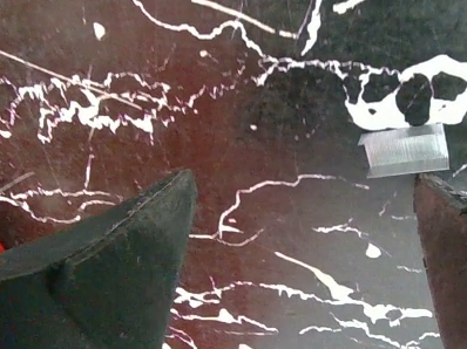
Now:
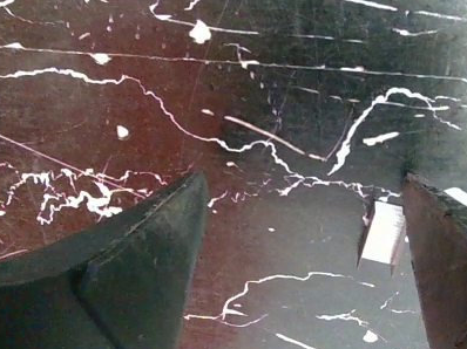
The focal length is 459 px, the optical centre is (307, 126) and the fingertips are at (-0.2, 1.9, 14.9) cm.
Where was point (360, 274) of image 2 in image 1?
[352, 174]
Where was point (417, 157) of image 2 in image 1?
[393, 21]
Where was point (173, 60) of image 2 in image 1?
out of view
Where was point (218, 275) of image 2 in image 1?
[209, 186]
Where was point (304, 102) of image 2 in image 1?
out of view
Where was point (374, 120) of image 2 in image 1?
out of view
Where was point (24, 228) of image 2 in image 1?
[28, 149]
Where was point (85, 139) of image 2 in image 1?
[67, 44]
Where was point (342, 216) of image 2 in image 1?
[323, 103]
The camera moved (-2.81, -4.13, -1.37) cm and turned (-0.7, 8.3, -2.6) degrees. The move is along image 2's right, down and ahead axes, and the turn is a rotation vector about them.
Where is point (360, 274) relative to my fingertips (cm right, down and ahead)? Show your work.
Same point in image 1: (352, 174)
Lens distortion: small
Corrected for the turn = (352, 174) rotated by (0.7, -8.3, 2.6) degrees = (283, 169)
Shift in y = 169 - 274 = -105 px
Pixels from centre = 169 - 126 = 43 px
Depth = (focal length · move down - pixels from centre · move ahead) / shift = (459 · (-4.13) - 43 · (-1.37)) / (-105) = (-1895.67 - (-58.91)) / (-105) = -1836.76 / (-105) = 17.5 cm
Right of the camera = (x - centre x) · depth / focal length = (360 - 307) · 17.5 / 459 = 2.0 cm
Down from the camera = (y - centre y) · depth / focal length = (274 - 126) · 17.5 / 459 = 5.6 cm
Offset = (right, down, depth) - fingertips = (2.0, 5.6, 17.5) - (-0.2, 1.9, 14.9) = (2.2, 3.7, 2.6) cm
Between the fingers? no
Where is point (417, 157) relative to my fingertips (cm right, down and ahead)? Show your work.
Same point in image 1: (393, 21)
Lens distortion: small
Corrected for the turn = (393, 21) rotated by (0.7, -8.3, 2.6) degrees = (330, 19)
Shift in y = 19 - 157 = -138 px
Pixels from centre = 19 - 126 = -107 px
Depth = (focal length · move down - pixels from centre · move ahead) / shift = (459 · (-4.13) - (-107) · (-1.37)) / (-138) = (-1895.67 - 146.59) / (-138) = -2042.26 / (-138) = 14.8 cm
Right of the camera = (x - centre x) · depth / focal length = (417 - 307) · 14.8 / 459 = 3.5 cm
Down from the camera = (y - centre y) · depth / focal length = (157 - 126) · 14.8 / 459 = 1.0 cm
Offset = (right, down, depth) - fingertips = (3.5, 1.0, 14.8) - (-0.2, 1.9, 14.9) = (3.7, -0.9, -0.1) cm
Between the fingers? maybe
